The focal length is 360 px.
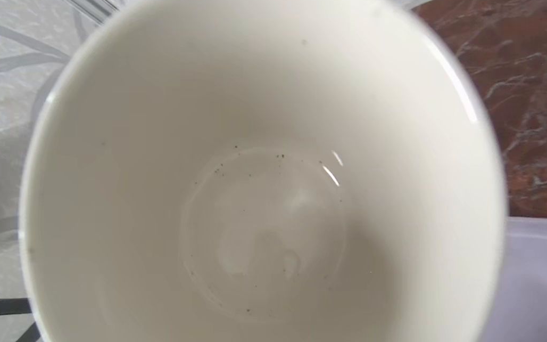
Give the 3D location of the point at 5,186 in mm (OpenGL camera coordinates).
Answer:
(-467, -27, -620)

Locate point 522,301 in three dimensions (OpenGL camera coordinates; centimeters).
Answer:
(16.4, -8.1, -23.0)

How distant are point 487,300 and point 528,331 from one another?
0.22 metres

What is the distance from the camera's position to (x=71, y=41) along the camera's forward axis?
2.293 feet

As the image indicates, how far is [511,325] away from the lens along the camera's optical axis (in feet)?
0.75

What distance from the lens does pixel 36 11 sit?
0.67 m

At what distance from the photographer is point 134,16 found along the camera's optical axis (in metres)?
0.07

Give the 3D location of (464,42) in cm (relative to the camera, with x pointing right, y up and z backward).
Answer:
(18.5, 11.4, -37.1)

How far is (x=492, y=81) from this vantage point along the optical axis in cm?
32.8

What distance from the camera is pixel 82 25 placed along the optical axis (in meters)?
0.71

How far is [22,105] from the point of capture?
64.7 centimetres

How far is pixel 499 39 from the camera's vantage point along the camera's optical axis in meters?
0.34

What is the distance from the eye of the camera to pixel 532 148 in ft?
0.91

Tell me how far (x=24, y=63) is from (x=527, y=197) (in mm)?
758
